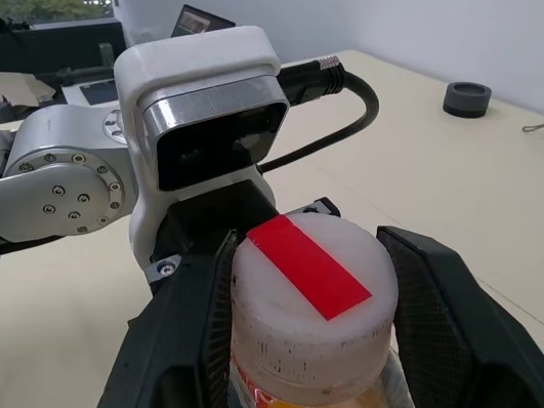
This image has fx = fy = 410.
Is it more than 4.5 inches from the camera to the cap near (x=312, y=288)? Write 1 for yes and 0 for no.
0
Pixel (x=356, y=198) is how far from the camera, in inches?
17.5 inches
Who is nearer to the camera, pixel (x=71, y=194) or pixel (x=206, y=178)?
Pixel (x=206, y=178)
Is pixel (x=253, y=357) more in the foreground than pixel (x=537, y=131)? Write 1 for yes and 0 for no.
1
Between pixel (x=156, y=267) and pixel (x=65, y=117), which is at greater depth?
Pixel (x=65, y=117)
